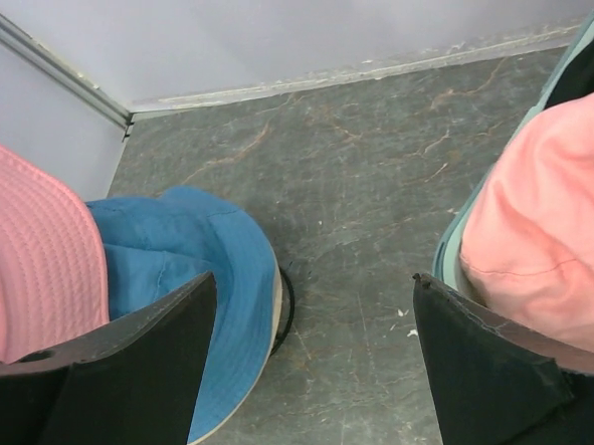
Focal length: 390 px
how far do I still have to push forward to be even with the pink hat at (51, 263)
2.4 inches
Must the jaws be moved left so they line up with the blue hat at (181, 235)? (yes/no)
yes
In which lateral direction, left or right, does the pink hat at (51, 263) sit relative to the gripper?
left
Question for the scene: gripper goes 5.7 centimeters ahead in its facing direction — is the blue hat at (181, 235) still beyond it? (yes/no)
yes
